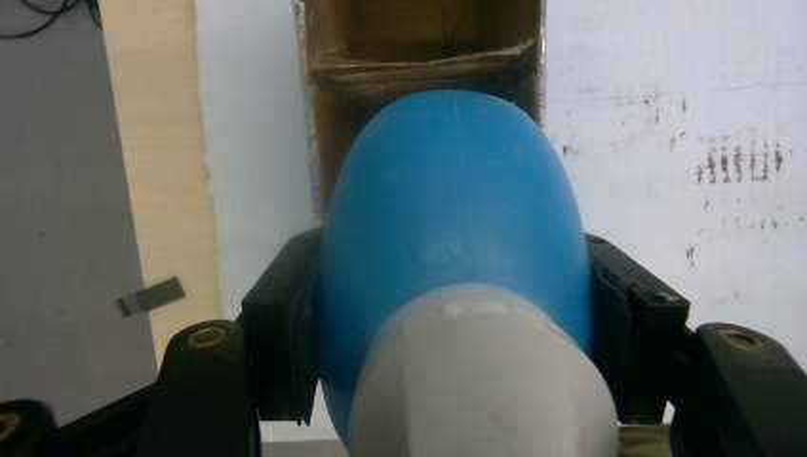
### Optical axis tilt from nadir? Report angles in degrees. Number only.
9

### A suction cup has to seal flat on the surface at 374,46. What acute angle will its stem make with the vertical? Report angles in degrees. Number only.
3

